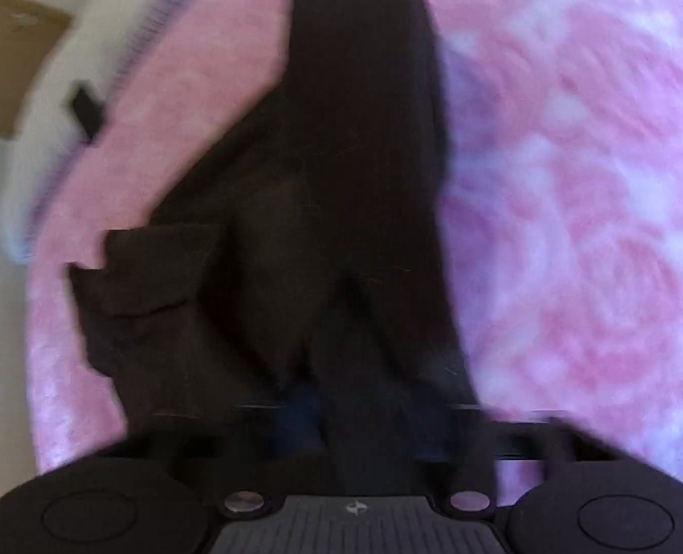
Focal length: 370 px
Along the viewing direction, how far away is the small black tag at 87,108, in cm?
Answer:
Estimated at 58.6 centimeters.
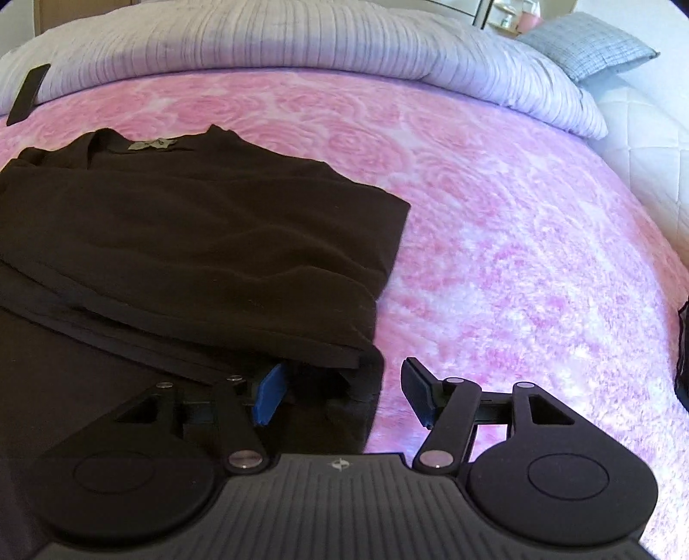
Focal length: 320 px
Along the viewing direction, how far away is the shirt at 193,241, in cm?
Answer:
Estimated at 17.1 centimeters.
